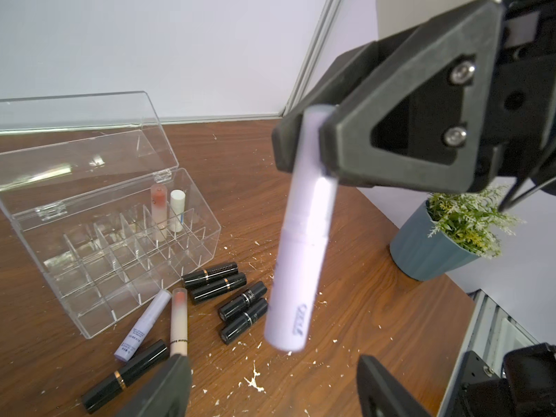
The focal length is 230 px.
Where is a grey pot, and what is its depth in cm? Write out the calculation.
Location: (426, 256)
Edges: (405, 273), (445, 235)
Size in pixels = √((445 − 405)² + (273 − 235)²) = 55 px
Real size ≈ 11.3 cm
Depth = focal length × real size ÷ size in pixels = 230 × 11.3 ÷ 55 = 47.3 cm
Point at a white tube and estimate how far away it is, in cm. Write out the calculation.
Location: (308, 216)
Edges: (283, 223), (328, 232)
Size in pixels = √((328 − 283)² + (232 − 223)²) = 46 px
Real size ≈ 1.6 cm
Depth = focal length × real size ÷ size in pixels = 230 × 1.6 ÷ 46 = 8.0 cm
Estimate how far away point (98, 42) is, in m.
0.41
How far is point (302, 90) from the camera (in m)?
0.74
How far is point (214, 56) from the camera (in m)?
0.54
